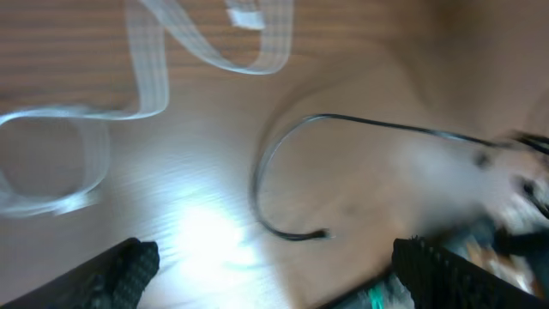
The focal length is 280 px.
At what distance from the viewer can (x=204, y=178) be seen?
304 millimetres

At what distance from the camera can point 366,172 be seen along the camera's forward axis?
421mm

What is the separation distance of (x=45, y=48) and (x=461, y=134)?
60.1cm

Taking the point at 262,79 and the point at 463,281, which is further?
the point at 262,79

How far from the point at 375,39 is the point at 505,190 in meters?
0.572

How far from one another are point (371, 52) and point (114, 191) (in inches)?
13.37

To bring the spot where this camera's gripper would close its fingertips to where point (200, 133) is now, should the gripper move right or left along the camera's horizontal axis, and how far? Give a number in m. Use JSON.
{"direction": "left", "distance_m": 0.078}

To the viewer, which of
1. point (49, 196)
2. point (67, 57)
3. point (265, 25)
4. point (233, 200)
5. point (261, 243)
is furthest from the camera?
point (261, 243)

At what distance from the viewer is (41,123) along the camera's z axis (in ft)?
0.740

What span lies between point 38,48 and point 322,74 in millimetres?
269

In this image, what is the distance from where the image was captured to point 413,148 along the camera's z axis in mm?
455

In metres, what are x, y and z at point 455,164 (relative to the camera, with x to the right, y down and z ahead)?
(0.340, 0.018, 0.527)

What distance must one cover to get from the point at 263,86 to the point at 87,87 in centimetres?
16.4

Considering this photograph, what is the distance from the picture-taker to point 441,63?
0.431 meters

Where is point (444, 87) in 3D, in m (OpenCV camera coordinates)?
(0.274, -0.110, 0.450)

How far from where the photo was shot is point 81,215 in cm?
25.8

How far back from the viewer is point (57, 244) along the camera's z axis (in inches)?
10.05

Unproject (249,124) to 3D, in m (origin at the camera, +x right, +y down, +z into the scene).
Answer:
(-0.031, -0.034, 0.311)

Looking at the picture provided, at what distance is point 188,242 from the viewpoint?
31.7 centimetres

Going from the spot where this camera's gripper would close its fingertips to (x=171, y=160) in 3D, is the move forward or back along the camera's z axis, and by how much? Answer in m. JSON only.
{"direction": "forward", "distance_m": 0.187}

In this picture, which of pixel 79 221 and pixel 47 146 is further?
pixel 79 221

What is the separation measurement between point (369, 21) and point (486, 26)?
261 millimetres

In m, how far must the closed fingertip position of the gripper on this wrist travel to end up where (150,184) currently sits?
0.224

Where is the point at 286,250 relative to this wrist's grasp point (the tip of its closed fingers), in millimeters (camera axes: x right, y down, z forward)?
(14, 100, 295)

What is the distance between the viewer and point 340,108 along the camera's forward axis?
364 millimetres

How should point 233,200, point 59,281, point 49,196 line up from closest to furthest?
point 59,281
point 49,196
point 233,200

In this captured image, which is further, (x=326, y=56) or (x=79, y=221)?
(x=326, y=56)
